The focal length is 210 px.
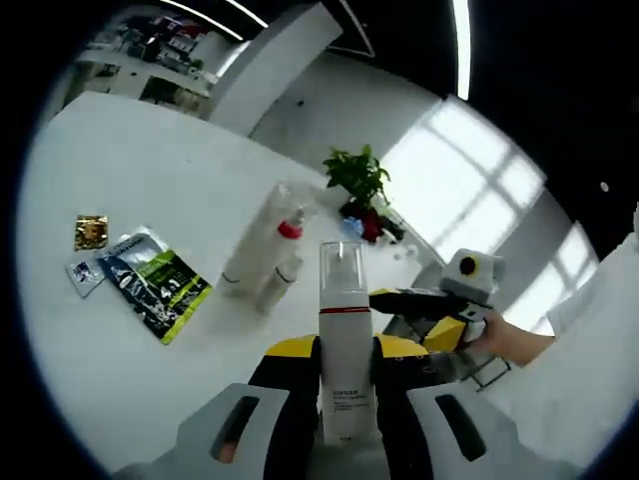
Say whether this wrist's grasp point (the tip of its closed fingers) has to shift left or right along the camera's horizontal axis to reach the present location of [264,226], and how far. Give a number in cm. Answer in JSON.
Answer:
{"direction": "left", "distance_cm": 8.3}

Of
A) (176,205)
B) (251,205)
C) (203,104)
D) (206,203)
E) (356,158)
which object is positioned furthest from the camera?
(203,104)

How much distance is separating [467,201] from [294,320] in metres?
2.27

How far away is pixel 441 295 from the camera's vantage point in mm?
239

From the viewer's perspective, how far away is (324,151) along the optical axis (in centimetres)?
258.4

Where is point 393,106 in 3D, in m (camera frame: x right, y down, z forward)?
(0.680, -1.762, 2.189)

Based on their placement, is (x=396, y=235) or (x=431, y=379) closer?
(x=431, y=379)

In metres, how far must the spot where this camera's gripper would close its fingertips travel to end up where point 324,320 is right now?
0.02

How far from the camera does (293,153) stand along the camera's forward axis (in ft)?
9.04

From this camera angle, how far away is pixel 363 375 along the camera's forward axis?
9.2 centimetres

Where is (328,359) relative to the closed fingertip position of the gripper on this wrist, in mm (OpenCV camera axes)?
(-3, 7, -27)

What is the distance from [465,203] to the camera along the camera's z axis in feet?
6.48

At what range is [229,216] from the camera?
41.3 centimetres

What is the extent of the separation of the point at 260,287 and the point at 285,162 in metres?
1.06

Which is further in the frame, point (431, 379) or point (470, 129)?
point (470, 129)

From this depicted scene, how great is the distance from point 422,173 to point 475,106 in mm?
1231

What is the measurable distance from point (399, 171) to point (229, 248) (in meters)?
2.27

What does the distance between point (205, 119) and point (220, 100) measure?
0.997ft

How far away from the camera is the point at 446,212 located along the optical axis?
2.08 m

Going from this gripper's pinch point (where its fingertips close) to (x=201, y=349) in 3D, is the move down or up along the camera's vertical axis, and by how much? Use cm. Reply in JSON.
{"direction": "down", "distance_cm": 6.8}

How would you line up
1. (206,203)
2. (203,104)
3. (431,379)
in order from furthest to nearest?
(203,104)
(206,203)
(431,379)

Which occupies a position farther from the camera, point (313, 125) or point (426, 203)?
point (313, 125)

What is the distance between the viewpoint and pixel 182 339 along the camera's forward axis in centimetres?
17.2

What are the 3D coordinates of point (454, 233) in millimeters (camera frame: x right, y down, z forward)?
(1242, -137, 2052)

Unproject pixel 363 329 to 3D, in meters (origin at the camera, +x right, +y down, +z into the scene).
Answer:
(0.012, 0.042, 0.101)

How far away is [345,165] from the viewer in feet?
3.36

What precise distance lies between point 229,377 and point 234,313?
9.7cm
